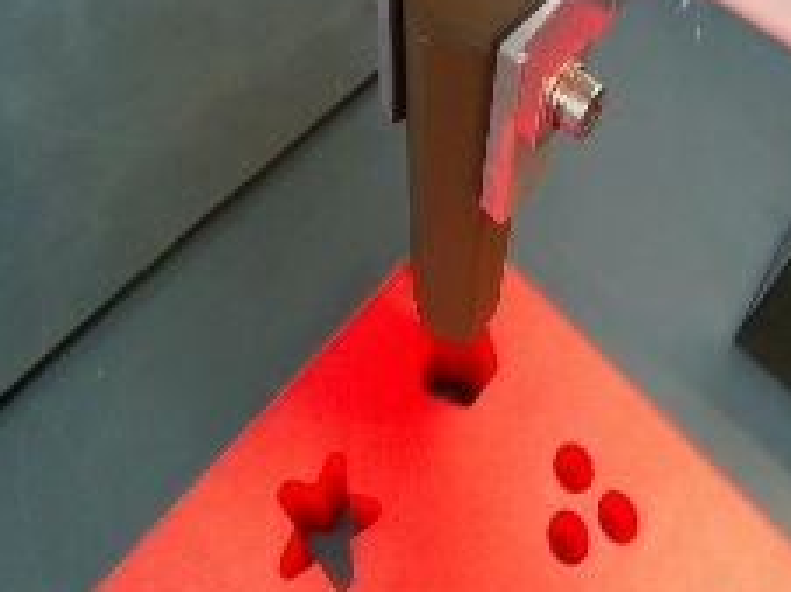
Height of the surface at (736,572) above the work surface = 2 in
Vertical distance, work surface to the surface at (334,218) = 0 in
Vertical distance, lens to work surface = 10 in
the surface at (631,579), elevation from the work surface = 2 in
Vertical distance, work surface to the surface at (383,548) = 2 in
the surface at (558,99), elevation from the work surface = 7 in
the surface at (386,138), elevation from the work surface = 0 in
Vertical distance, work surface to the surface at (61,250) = 1 in
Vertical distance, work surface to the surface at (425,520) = 2 in
